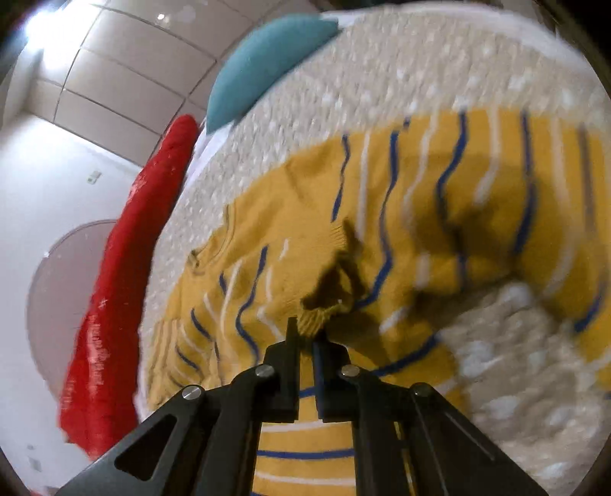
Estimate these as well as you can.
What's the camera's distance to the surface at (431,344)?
7.7 centimeters
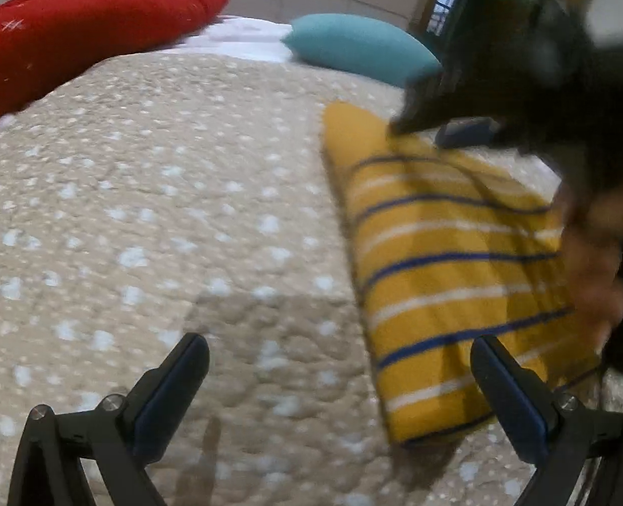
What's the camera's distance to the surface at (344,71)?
60.9 centimeters
